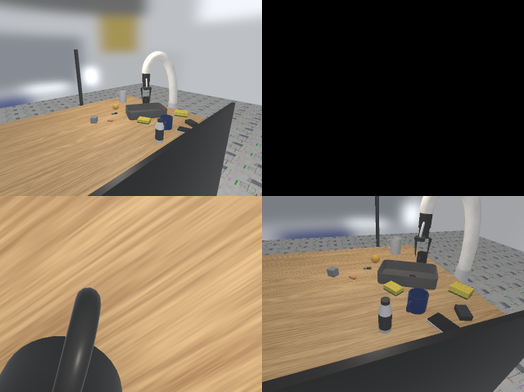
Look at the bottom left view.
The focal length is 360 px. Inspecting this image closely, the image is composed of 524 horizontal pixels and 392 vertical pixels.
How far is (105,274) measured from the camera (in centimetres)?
17.9

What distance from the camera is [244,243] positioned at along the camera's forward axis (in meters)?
0.182

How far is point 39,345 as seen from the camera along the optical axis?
0.172 metres

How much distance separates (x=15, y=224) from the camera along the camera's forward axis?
0.169m

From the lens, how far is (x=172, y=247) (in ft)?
0.586

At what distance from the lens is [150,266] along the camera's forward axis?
180mm

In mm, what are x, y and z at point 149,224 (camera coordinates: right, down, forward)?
(9, -33, 175)

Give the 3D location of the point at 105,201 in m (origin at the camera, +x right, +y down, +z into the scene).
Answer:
(-0.012, -0.044, 0.171)

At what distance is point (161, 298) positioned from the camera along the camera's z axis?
0.184m

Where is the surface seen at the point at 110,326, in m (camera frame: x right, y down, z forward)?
(-0.011, 0.017, 0.185)

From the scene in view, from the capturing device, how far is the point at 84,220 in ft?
0.564

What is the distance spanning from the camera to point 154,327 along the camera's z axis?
0.187 m
